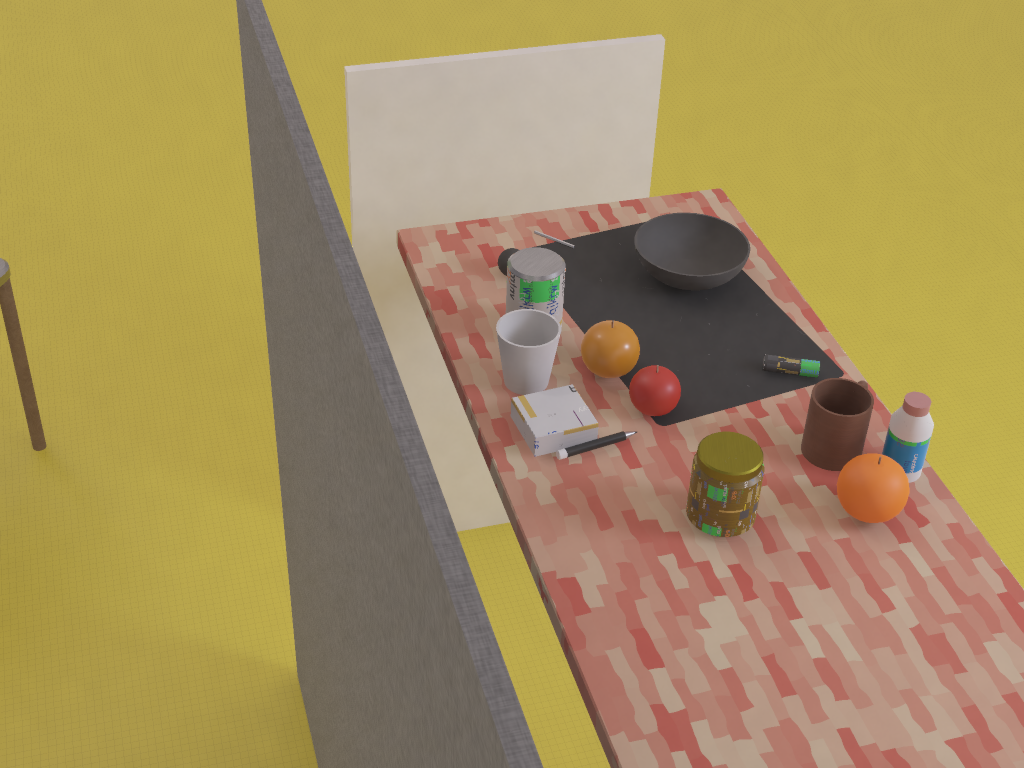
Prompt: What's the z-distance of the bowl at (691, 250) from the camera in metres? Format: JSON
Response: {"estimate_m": 2.10}

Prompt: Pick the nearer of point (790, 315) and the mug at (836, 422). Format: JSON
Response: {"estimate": "mug at (836, 422)"}

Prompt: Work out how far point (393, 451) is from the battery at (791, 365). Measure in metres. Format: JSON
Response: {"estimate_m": 0.84}

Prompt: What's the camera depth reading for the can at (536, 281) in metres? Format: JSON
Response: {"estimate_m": 1.85}

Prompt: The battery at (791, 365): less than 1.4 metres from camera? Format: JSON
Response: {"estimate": false}

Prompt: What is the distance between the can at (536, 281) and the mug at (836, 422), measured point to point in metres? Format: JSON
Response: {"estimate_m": 0.41}

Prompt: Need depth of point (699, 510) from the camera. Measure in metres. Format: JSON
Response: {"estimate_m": 1.64}

